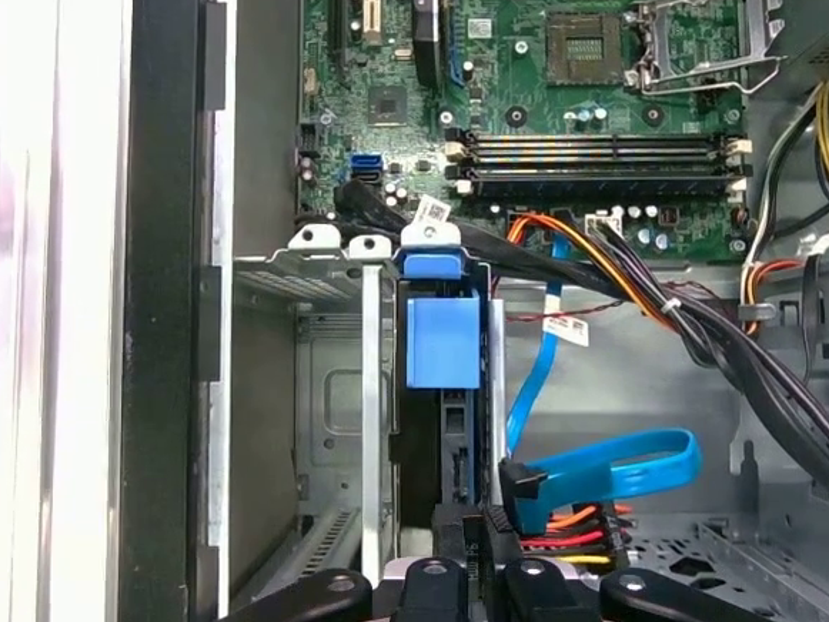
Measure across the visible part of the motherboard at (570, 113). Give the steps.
Actual size ≈ 24.2 cm
Edges: (303, 113), (744, 113)
Size in the image = 744 − 303 = 441 px
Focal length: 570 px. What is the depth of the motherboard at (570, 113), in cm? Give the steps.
Depth = focal length × actual size ÷ size in the image = 570 × 24.2 ÷ 441 = 31.3 cm
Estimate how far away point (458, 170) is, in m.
0.291
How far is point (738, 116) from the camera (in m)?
0.306
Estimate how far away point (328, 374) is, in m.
0.319
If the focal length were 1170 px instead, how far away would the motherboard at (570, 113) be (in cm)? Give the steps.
Depth = focal length × actual size ÷ size in the image = 1170 × 24.2 ÷ 441 = 64.2 cm
